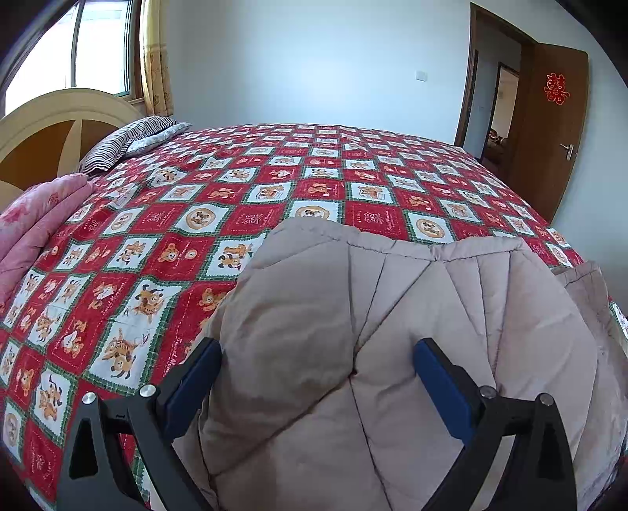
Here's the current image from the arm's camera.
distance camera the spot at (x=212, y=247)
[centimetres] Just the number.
32.3
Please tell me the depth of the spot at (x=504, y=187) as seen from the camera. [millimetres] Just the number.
614
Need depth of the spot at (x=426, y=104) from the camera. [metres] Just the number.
1.571
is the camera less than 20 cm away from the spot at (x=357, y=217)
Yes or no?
no
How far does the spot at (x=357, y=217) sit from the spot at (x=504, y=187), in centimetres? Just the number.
67.3
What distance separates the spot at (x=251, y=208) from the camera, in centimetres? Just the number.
40.0
